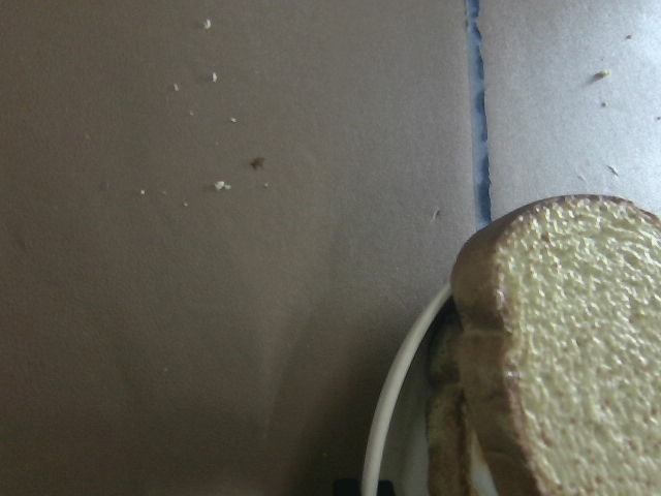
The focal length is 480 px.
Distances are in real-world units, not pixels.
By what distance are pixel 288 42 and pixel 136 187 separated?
0.267ft

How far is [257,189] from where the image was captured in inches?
6.64

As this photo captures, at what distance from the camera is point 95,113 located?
0.15 metres

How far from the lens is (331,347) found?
0.17 m

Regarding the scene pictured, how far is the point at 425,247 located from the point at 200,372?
10.3cm

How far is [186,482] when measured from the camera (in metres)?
0.14

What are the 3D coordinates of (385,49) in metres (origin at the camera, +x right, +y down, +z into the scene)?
(0.024, -0.086, 0.206)

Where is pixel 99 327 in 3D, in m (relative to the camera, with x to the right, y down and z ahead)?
(-0.067, 0.022, 0.139)

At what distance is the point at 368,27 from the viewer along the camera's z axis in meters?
0.20

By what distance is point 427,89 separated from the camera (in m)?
0.21

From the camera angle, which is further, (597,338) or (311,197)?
(311,197)

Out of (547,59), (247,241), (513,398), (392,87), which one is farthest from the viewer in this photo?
(547,59)

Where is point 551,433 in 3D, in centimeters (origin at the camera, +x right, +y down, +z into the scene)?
(5.9, 4.9, 12.7)

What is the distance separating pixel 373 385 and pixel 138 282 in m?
0.09

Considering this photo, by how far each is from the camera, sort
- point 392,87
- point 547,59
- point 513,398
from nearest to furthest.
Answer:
point 513,398
point 392,87
point 547,59

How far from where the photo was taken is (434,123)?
0.700ft

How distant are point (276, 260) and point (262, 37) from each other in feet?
0.27

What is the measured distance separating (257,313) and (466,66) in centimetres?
15.5

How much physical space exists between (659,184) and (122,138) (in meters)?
0.31

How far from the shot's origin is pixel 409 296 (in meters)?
0.19

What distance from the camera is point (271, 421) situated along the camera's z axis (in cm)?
16.0

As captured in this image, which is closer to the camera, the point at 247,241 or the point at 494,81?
the point at 247,241

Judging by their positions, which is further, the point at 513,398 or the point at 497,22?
the point at 497,22
